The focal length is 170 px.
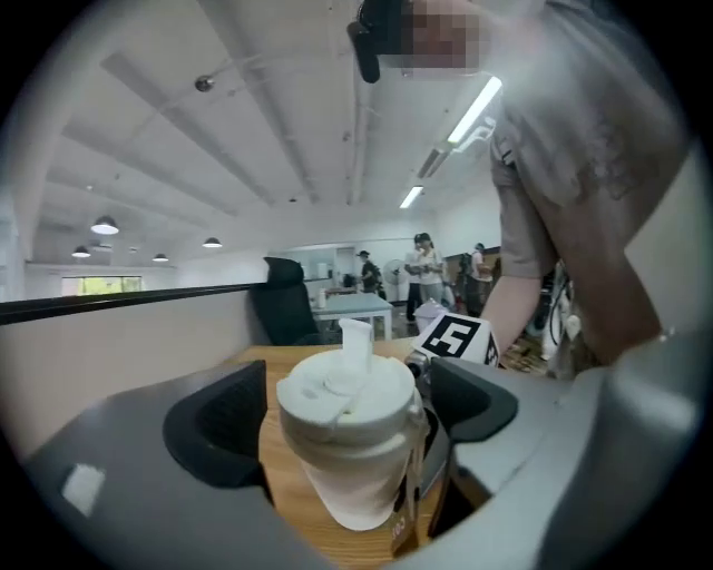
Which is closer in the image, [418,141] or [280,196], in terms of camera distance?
[418,141]

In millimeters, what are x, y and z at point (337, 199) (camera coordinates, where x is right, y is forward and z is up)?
(-563, 5437, 2861)

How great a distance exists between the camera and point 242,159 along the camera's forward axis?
2.972 m

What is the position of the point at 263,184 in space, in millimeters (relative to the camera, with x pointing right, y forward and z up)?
(-2648, 4199, 2908)

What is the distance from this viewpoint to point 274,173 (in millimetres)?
3762

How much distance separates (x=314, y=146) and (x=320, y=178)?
1271mm

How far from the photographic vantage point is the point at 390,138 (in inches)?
99.27

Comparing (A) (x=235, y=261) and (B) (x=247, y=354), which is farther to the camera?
(A) (x=235, y=261)

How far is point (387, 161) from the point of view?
3249 millimetres

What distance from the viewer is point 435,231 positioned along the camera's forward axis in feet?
18.123

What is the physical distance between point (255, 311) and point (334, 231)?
5129 millimetres

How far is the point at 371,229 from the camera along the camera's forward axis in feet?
18.096

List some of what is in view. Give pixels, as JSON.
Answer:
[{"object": "lid", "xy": [345, 406]}, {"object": "raised spout", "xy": [354, 341]}]

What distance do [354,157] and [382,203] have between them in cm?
274.1

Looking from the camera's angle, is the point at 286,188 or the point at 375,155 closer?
the point at 375,155

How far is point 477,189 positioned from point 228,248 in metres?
7.860

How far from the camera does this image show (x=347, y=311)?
1359 millimetres

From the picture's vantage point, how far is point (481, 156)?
2481 millimetres
